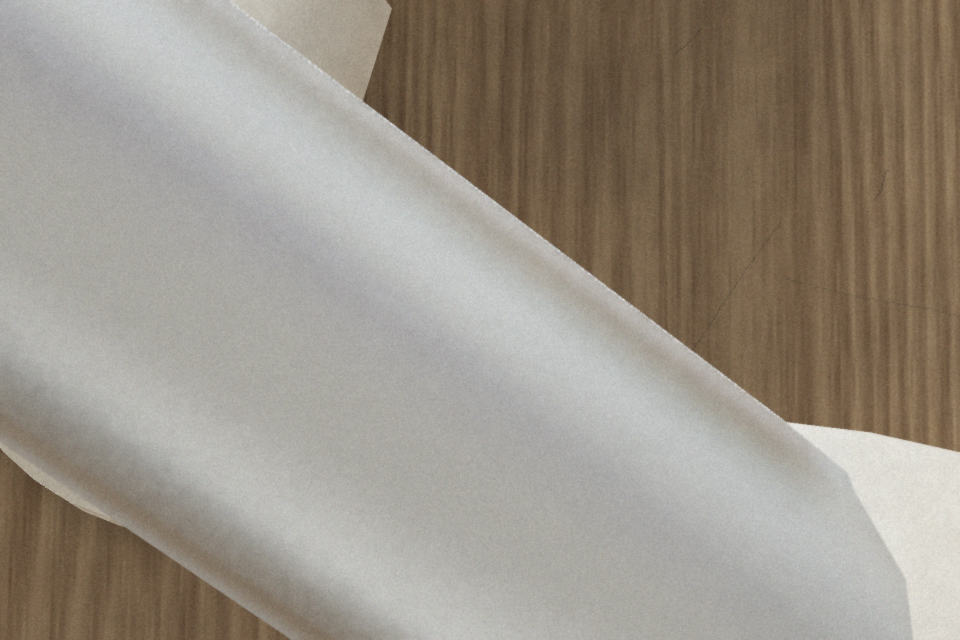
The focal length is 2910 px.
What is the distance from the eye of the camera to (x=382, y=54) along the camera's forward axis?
76.7 centimetres

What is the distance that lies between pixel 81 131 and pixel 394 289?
1.86 inches

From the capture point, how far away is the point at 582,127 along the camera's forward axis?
30.07 inches

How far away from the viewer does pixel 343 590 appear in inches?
15.68

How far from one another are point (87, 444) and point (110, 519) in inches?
13.41

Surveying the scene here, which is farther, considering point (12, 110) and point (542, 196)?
point (542, 196)

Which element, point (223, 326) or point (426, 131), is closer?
point (223, 326)

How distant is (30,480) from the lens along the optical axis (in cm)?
74.9

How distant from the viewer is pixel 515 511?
0.394 m

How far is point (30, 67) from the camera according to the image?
368 millimetres

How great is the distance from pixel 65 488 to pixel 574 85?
0.560ft

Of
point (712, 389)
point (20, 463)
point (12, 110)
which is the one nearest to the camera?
point (12, 110)

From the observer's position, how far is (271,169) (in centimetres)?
38.2

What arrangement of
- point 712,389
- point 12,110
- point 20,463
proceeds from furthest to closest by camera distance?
point 20,463
point 712,389
point 12,110

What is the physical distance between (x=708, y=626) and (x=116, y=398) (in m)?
0.089

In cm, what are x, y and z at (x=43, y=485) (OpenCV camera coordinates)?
(-10.8, 4.1, 71.8)

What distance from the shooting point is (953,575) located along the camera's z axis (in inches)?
16.49

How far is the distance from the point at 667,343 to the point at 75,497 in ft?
1.069

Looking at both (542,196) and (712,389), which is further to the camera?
(542,196)

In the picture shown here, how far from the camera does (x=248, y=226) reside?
1.243 ft

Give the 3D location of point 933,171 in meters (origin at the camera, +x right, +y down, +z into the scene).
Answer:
(0.119, -0.039, 0.762)

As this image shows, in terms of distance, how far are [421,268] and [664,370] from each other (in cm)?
4.3

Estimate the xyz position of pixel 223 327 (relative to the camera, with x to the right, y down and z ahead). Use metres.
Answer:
(-0.033, 0.001, 0.378)
